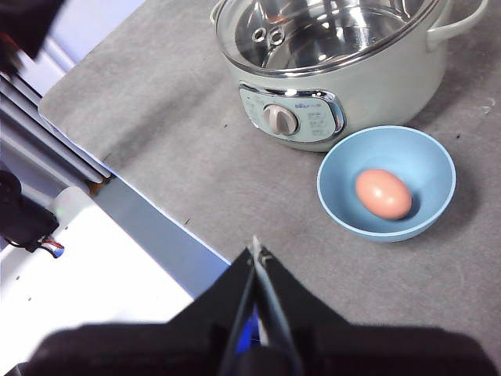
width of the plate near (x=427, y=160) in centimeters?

11.9 centimetres

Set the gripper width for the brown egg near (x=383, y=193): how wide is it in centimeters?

4.1 centimetres

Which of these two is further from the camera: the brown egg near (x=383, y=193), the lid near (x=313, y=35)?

the lid

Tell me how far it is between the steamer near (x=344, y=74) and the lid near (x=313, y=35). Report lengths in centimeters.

18.1 centimetres

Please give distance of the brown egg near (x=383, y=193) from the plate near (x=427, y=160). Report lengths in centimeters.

5.6 centimetres

